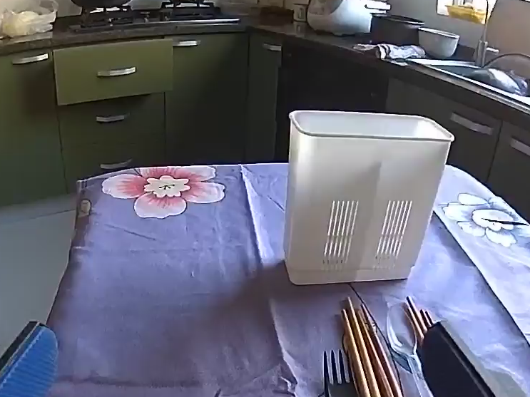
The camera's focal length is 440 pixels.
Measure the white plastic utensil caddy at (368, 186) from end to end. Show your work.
True size ≈ 16.2 cm
Opposite edges: (364, 280), (372, 113)
Size in pixels = √((372 − 364)² + (280 − 113)²) = 167 px
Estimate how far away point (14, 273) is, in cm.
148.9
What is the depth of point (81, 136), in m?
1.754
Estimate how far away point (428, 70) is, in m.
1.069
